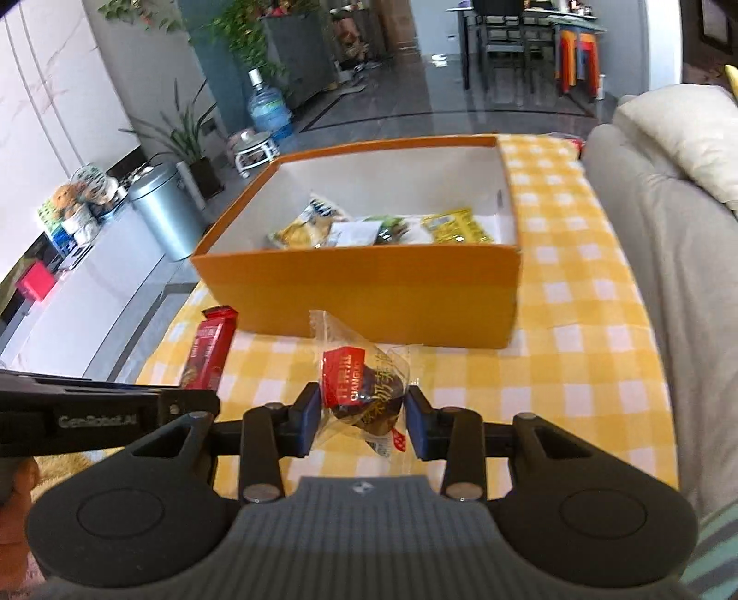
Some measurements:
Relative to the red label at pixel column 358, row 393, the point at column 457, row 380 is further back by 0.16 m.
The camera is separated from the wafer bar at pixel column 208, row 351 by 0.19 m.
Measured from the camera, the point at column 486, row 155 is 0.36 m away.
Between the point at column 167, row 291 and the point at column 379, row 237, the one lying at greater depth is the point at column 167, row 291.
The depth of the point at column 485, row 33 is 2.00 m.
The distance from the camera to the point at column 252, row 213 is 0.40 m.
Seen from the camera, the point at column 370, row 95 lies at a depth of 2.68 m.
